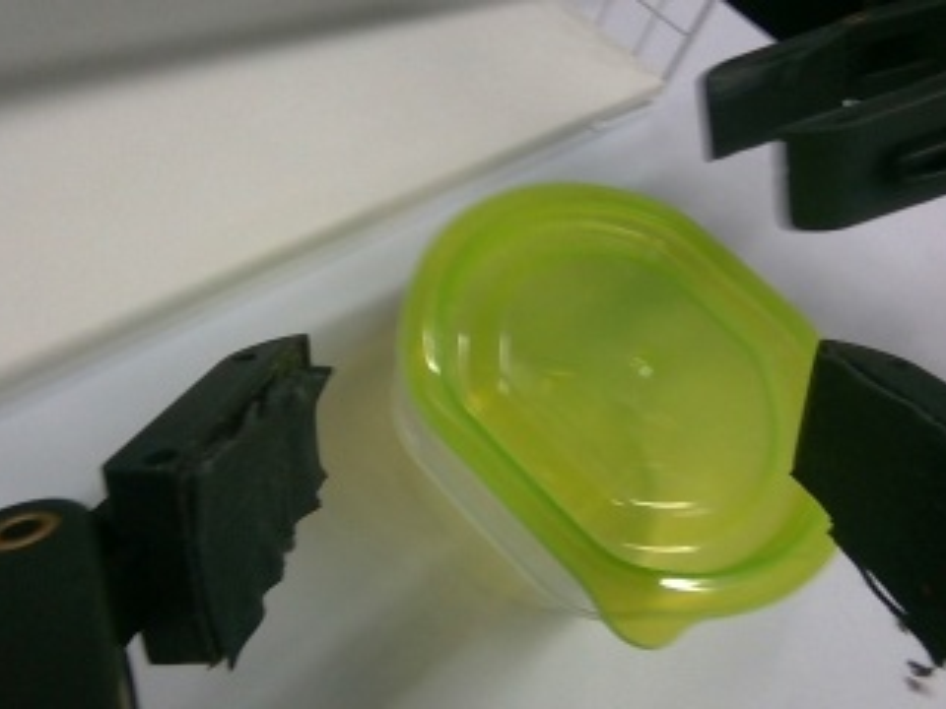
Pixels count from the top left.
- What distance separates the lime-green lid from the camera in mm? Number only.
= 146
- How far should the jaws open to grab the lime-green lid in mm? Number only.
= 101
